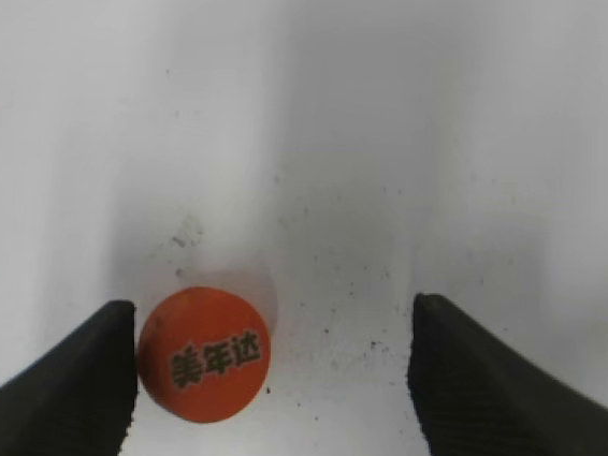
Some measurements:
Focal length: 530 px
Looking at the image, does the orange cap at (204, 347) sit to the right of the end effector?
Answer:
nope
